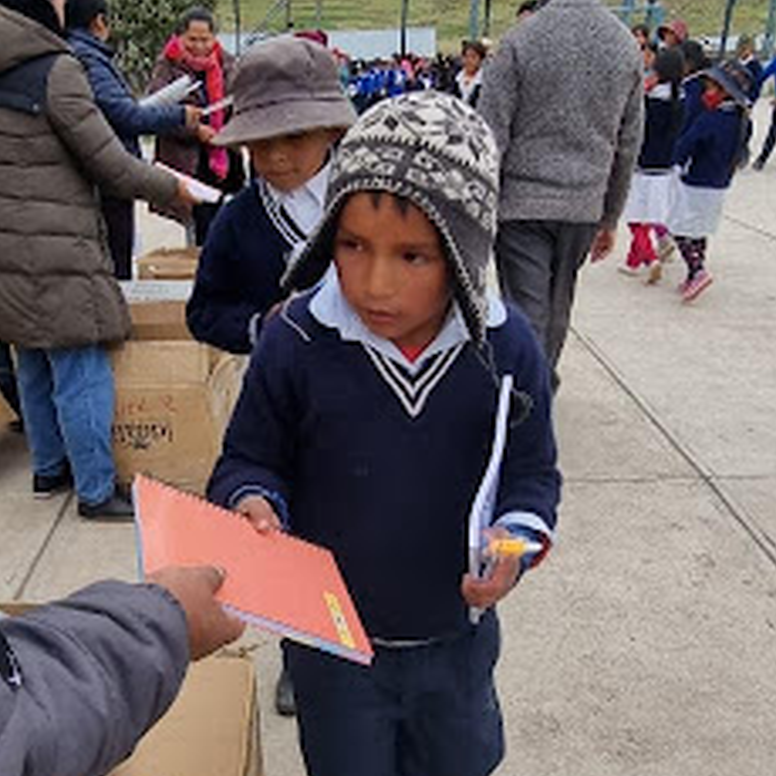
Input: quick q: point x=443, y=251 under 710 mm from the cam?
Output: no
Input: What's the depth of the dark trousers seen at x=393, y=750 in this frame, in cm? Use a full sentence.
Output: The dark trousers seen at x=393, y=750 appears at a camera distance of 168.9 cm.
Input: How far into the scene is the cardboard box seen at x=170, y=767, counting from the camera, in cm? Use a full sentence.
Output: Relative to the camera, the cardboard box seen at x=170, y=767 sits at a depth of 162.0 cm.
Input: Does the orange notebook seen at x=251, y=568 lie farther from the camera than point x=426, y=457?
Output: no
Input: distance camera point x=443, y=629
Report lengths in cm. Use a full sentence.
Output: The distance between the lens and point x=443, y=629 is 158.9 cm.
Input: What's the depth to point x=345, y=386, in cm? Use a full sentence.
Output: Point x=345, y=386 lies at roughly 146.5 cm from the camera.
